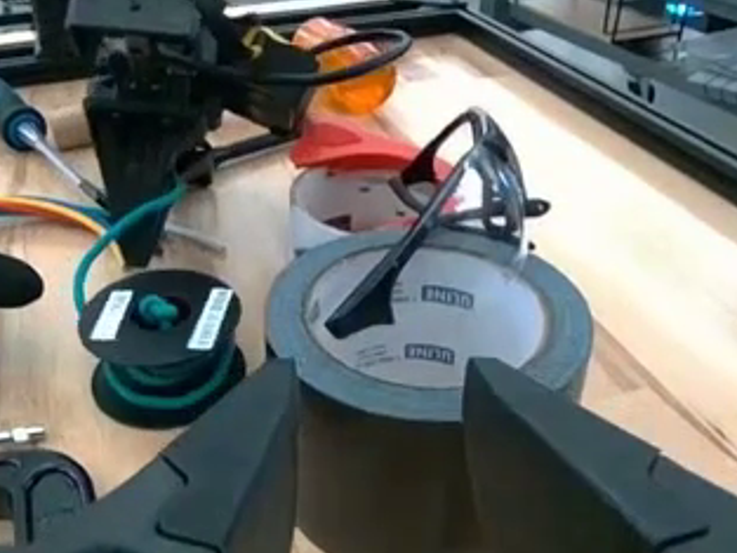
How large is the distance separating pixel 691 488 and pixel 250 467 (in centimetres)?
4.0

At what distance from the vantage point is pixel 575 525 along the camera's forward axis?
74 mm

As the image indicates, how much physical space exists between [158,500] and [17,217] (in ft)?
1.409

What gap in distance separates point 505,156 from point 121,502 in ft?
0.764

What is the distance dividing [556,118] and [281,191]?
0.227 metres

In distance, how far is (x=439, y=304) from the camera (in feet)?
0.952

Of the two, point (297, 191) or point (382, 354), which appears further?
point (297, 191)

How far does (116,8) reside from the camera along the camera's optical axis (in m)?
0.335

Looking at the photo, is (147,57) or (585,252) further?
(585,252)

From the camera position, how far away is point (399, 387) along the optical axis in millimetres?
219

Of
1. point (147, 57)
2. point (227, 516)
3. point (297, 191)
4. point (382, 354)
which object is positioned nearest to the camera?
point (227, 516)

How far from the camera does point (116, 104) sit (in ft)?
1.137

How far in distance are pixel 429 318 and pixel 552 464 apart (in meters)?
0.213

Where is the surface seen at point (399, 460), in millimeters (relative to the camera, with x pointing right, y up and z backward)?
(8, -52, -218)

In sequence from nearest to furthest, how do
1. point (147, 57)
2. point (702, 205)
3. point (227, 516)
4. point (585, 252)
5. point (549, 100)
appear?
1. point (227, 516)
2. point (147, 57)
3. point (585, 252)
4. point (702, 205)
5. point (549, 100)

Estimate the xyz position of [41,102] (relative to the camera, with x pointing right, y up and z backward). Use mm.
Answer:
(-272, 145, -611)

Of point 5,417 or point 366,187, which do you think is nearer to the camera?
point 5,417

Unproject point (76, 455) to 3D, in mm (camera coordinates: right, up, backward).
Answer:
(-115, -70, -292)

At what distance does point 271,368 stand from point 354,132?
0.315 meters

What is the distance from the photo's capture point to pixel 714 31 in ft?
5.858

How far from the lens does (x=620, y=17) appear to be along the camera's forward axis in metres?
1.864

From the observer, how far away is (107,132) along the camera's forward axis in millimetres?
361

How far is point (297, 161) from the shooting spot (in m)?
0.379
